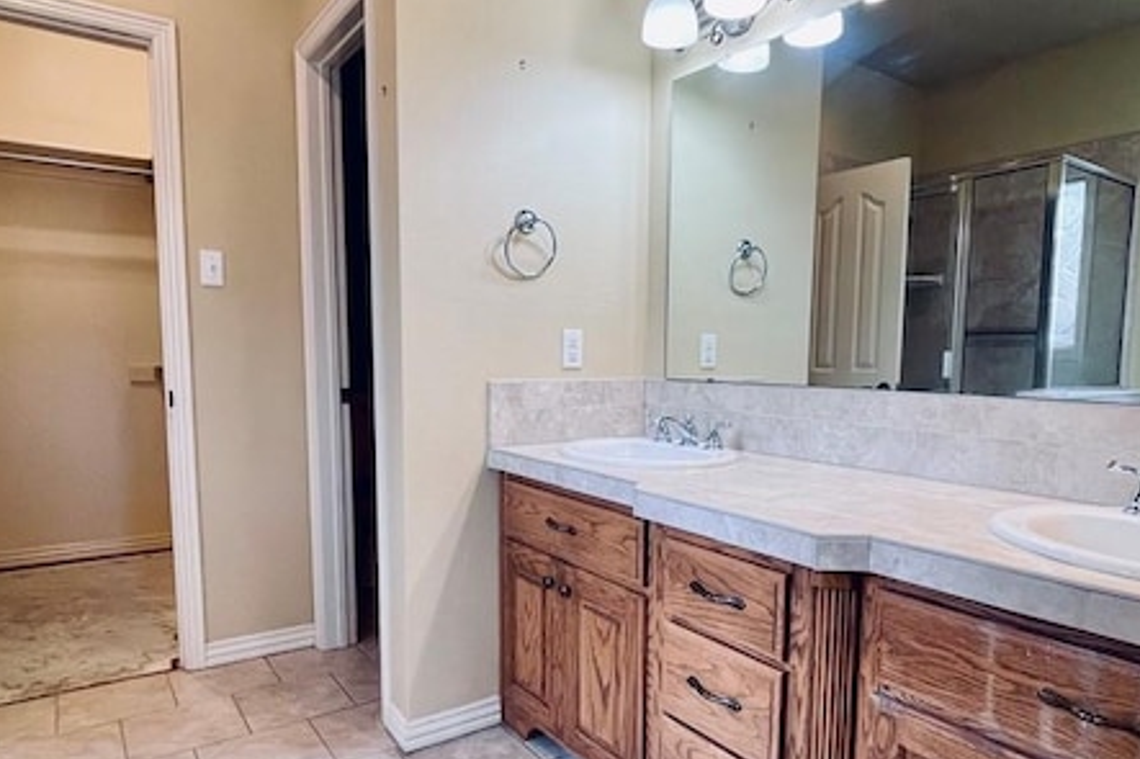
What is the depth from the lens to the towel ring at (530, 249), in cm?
203.1
